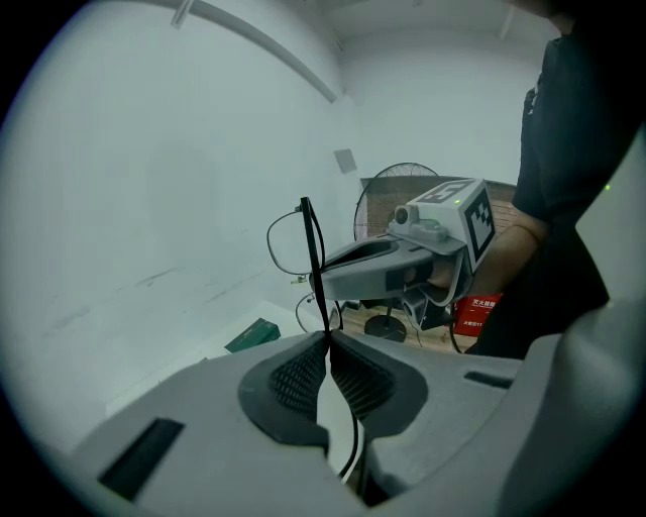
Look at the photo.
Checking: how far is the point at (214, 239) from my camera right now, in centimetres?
47.6 centimeters
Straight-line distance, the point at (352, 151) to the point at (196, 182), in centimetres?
127.8 centimeters
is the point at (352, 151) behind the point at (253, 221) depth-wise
Yep
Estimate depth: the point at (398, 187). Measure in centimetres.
125.5 centimeters
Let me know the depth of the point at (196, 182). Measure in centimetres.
38.5 centimeters
